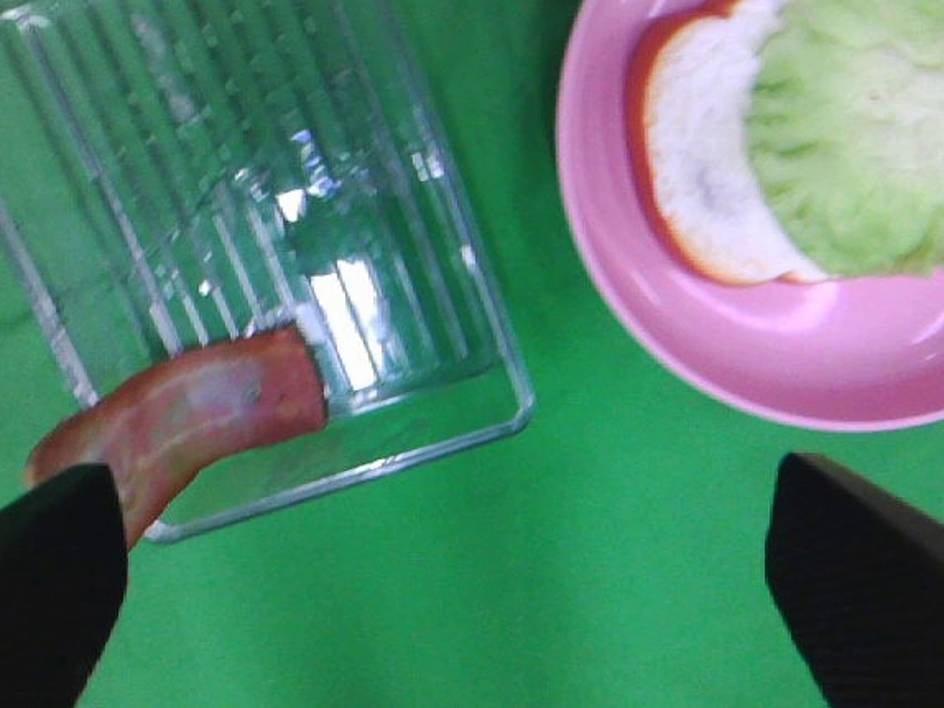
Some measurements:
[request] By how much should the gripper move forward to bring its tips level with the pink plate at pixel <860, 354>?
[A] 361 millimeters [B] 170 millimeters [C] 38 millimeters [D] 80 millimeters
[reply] B
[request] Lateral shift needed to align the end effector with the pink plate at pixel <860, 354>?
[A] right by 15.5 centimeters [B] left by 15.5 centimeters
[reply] A
